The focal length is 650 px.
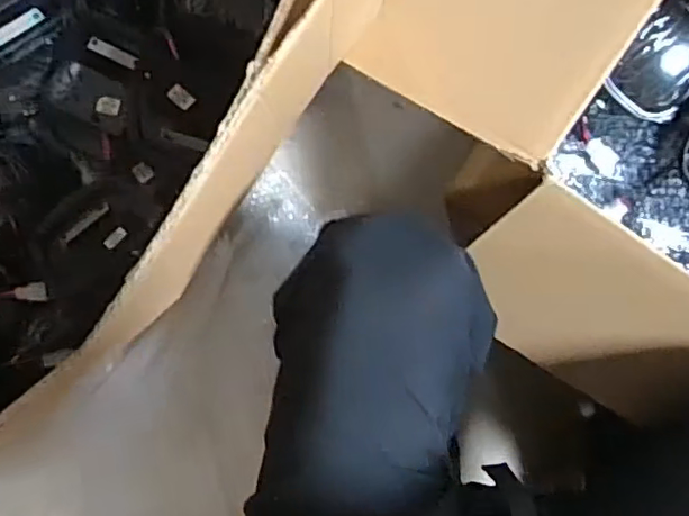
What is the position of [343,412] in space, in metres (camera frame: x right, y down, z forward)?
(0.000, 0.096, 0.393)

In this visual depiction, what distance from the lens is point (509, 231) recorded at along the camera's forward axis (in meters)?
0.527

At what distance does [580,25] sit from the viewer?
0.494 meters

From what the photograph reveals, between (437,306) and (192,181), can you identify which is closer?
(192,181)

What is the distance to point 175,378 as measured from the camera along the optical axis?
0.741m

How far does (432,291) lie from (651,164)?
38.7cm

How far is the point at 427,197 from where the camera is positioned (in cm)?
84.8

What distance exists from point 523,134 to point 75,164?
1.399 feet

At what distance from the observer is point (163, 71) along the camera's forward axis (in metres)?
0.583

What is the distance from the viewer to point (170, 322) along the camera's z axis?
0.717m

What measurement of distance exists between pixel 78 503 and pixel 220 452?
17.1 centimetres

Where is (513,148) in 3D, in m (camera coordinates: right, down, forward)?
(0.124, -0.079, 0.478)

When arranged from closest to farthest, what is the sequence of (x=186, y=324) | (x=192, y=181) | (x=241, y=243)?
(x=192, y=181), (x=186, y=324), (x=241, y=243)

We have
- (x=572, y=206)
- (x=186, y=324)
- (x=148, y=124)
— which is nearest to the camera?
(x=572, y=206)

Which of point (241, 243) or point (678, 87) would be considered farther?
point (241, 243)

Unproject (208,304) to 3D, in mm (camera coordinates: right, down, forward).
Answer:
(-158, 55, 758)

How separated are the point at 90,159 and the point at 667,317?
549mm

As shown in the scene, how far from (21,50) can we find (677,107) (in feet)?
2.001

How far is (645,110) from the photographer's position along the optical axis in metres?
0.630

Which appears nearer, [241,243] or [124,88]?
[124,88]

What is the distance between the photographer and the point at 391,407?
398 millimetres

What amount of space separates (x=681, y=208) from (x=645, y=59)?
152 millimetres

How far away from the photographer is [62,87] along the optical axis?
24.88 inches
